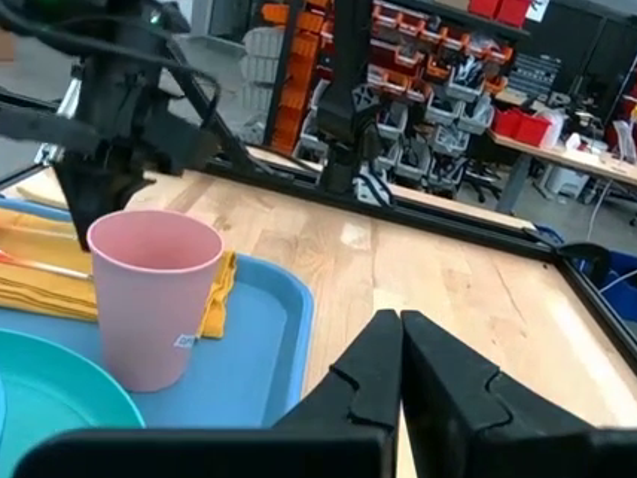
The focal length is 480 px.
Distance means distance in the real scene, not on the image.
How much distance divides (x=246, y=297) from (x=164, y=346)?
145 millimetres

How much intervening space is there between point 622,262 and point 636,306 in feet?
1.11

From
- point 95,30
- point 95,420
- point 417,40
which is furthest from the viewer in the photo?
point 417,40

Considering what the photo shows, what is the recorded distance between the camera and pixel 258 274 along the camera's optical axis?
0.48m

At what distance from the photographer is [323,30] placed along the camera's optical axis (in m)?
2.32

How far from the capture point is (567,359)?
49.8 centimetres

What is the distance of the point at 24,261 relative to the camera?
0.41 m

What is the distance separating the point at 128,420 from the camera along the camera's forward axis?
0.27 m

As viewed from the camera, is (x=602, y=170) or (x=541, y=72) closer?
(x=602, y=170)

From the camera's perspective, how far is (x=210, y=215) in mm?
603

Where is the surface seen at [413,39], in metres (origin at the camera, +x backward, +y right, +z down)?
(-2.098, 0.417, -0.873)

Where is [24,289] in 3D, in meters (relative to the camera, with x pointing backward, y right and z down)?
(-0.388, -0.229, 0.040)

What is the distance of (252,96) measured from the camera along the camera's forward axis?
2697 millimetres

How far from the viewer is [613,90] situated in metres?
3.53

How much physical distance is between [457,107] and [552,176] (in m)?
1.97

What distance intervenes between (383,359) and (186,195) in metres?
0.59

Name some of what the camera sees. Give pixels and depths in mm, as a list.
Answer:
- cup (154, 311): 307 mm

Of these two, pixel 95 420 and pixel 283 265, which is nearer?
pixel 95 420
